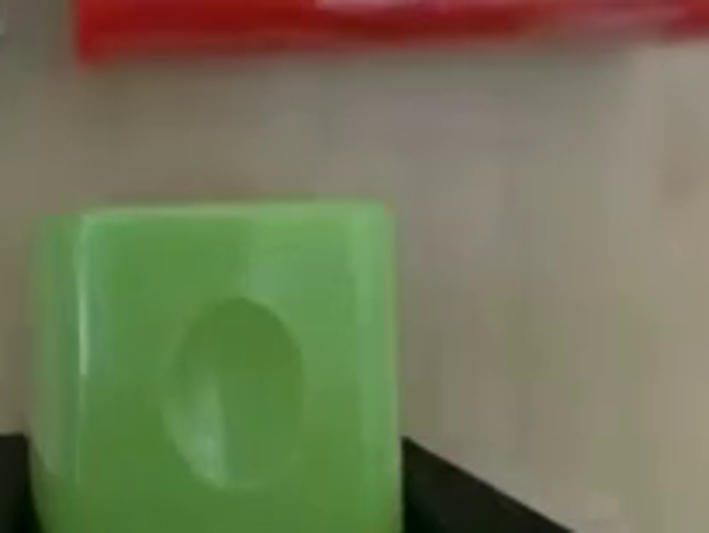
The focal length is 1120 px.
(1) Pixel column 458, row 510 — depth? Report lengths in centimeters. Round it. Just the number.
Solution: 9
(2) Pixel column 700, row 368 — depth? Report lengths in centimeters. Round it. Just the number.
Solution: 12
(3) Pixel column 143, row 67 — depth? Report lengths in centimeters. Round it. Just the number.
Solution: 11
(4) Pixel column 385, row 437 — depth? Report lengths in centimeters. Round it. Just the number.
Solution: 9
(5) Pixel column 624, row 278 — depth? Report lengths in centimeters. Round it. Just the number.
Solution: 12
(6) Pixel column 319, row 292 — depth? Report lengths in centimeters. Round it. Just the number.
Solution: 8
